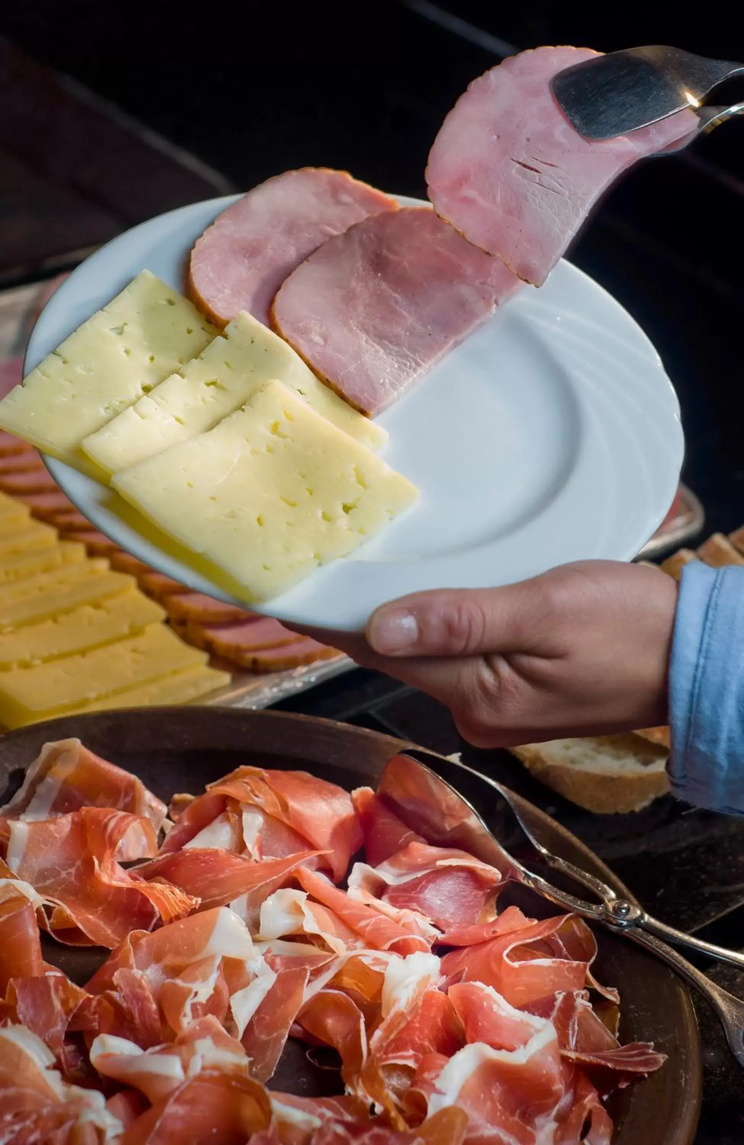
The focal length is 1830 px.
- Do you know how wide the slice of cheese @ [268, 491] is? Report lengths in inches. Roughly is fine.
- I'd put it at 4 in.
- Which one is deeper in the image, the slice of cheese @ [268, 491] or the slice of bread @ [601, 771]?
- The slice of bread is further away.
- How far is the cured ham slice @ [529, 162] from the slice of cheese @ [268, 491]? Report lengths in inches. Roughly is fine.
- That's roughly 6 in.
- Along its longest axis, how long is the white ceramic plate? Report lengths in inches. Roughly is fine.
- Estimated 9 in.
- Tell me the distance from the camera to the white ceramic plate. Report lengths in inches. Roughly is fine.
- It's roughly 26 in from the lens.
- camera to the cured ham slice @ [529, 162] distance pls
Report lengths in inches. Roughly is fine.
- Close to 26 in.
